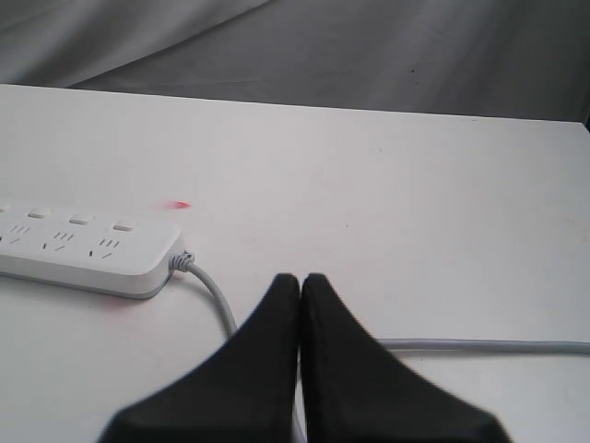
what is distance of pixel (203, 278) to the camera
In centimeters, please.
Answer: I'd say 37.5 cm.
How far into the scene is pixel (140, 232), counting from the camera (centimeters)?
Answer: That's 37.5 cm.
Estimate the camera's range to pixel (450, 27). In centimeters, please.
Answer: The camera is 106.2 cm from pixel (450, 27).
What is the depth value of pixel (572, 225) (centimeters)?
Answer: Pixel (572, 225) sits about 46.1 cm away.
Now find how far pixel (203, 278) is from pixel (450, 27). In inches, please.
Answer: Somewhere around 37.0 in.
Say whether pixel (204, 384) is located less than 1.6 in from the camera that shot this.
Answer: No
